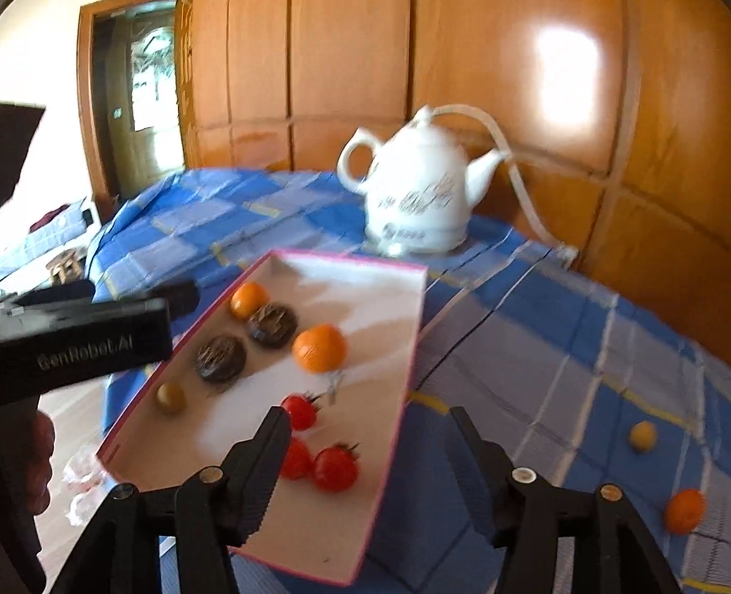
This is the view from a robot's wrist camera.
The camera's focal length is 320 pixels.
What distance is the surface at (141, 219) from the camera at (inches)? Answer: Approximately 24.2 inches.
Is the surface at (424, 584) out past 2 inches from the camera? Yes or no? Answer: yes
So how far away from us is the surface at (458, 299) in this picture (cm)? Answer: The camera is 32.3 centimetres from the surface at (458, 299).
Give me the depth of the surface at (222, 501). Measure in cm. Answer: It's roughly 6.0 centimetres from the lens.
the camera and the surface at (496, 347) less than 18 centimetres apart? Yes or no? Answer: no
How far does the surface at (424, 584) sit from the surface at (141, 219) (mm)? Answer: About 832 millimetres.
